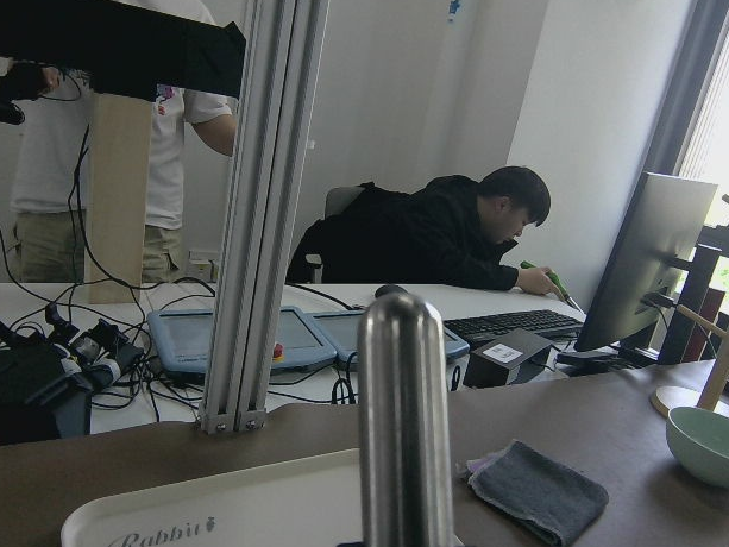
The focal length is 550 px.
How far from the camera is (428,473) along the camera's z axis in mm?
118

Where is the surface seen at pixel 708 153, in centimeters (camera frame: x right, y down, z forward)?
(162.9, -56.7, 260.5)

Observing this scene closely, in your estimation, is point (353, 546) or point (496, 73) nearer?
point (353, 546)

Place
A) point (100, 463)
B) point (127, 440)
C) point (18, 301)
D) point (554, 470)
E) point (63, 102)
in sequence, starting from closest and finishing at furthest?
1. point (100, 463)
2. point (127, 440)
3. point (554, 470)
4. point (18, 301)
5. point (63, 102)

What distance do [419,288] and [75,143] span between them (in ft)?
3.084

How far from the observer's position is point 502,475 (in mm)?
605

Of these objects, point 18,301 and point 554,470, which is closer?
point 554,470

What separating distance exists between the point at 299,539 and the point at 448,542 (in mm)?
400

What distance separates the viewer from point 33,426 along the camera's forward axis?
1.845ft

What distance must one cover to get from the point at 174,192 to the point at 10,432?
1.024 metres

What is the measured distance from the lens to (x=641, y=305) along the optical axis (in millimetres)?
1066

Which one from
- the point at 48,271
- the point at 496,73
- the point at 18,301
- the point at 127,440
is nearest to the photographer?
the point at 127,440

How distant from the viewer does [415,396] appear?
0.121 metres

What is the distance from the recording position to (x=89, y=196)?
3.363 ft

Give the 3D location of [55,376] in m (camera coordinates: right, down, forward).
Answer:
(-0.340, 0.113, 0.610)

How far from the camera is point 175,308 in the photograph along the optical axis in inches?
44.25

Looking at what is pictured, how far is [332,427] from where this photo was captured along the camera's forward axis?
63.9 centimetres

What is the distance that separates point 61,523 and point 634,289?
0.941 m

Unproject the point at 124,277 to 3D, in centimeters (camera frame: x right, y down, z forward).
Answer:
(-47.4, 0.8, 109.7)

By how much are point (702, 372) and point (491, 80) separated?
1625 millimetres

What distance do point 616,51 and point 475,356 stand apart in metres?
1.975

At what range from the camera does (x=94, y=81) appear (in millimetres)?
959

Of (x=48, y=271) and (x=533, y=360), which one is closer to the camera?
(x=533, y=360)
